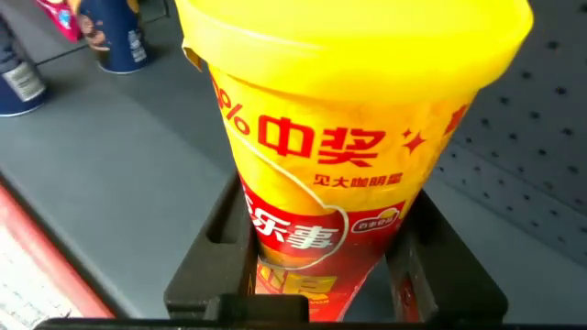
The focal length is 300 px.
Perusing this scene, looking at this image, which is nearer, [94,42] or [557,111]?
[557,111]

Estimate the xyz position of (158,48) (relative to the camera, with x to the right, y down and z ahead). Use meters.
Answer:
(-0.188, -0.164, 0.416)

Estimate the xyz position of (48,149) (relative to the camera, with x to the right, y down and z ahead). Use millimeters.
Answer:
(-244, -17, 297)

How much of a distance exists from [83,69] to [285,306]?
1.410ft

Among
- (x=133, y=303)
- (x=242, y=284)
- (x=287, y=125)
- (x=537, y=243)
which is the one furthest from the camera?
(x=537, y=243)

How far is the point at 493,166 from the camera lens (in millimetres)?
295

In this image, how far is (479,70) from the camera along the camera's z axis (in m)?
0.045

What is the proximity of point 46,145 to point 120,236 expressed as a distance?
137 mm

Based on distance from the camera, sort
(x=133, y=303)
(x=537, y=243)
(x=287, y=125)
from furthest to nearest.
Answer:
(x=537, y=243) → (x=133, y=303) → (x=287, y=125)

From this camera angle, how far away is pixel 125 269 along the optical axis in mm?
239

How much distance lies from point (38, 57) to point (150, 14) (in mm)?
159

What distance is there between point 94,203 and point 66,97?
156mm

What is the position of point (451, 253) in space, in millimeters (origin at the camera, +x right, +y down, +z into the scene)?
(41, 23, 79)

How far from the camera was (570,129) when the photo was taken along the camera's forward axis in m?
0.241

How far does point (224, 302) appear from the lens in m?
0.065

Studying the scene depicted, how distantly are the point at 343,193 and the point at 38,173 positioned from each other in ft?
1.081

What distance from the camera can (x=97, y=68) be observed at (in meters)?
0.377

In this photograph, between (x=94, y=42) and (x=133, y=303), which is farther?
(x=94, y=42)

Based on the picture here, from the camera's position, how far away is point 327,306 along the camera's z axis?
0.379 feet

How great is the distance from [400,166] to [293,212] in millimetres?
26

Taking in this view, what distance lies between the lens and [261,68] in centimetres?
4.4

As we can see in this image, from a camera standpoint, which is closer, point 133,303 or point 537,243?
point 133,303

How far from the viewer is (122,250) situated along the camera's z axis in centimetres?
24.7
